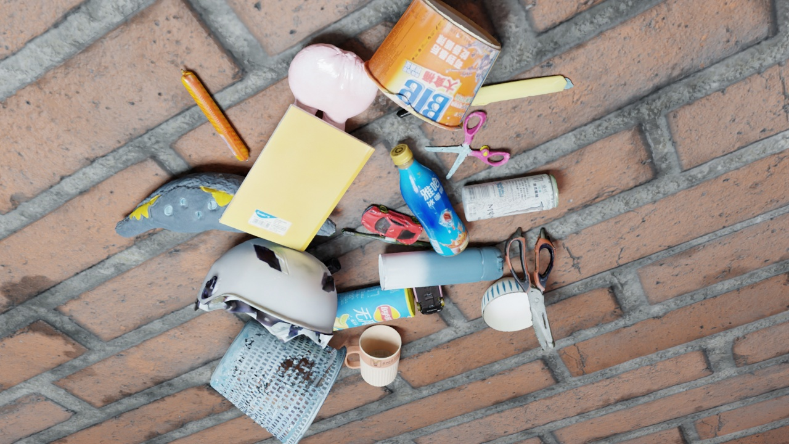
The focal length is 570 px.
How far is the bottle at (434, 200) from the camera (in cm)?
90.2
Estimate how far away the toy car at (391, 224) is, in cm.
95.7
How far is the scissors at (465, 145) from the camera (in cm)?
86.7
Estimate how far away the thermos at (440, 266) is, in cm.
98.9
